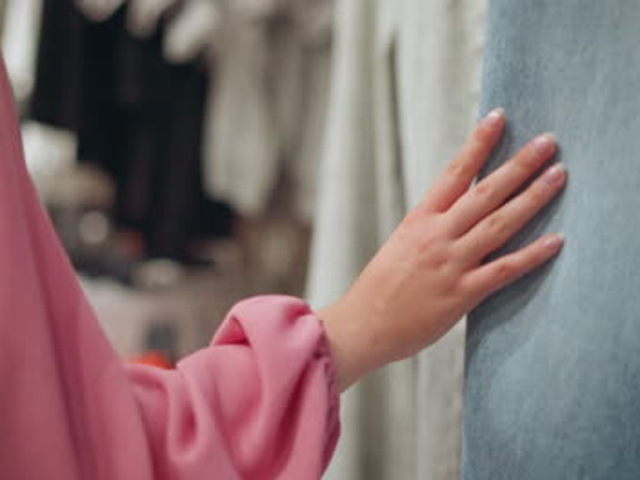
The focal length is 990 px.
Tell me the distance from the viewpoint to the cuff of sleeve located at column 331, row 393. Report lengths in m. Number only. 0.630
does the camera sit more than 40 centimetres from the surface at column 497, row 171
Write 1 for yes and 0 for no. 1
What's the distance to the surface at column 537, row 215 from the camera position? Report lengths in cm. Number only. 64.9
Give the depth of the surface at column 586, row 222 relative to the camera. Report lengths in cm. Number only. 62.1
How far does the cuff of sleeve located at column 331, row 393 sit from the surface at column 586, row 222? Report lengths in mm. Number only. 194
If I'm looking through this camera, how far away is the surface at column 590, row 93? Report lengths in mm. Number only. 625
